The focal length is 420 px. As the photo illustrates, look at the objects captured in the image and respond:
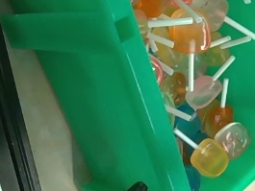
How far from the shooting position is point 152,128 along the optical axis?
0.478 ft

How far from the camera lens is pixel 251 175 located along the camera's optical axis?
0.818ft

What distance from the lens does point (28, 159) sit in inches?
7.15

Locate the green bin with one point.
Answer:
(109,73)

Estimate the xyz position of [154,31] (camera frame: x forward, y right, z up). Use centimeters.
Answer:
(19.9, 1.3, 3.0)

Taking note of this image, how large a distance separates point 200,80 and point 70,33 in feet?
0.357

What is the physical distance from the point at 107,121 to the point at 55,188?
5.5 centimetres

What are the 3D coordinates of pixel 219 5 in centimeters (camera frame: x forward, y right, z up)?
(21.8, 4.9, 4.7)

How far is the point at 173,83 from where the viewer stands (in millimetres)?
233

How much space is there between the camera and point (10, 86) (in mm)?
174

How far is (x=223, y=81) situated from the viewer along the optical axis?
256mm

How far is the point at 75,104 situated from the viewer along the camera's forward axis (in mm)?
197

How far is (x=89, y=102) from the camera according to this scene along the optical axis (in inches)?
7.28

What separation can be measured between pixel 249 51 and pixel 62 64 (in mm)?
109
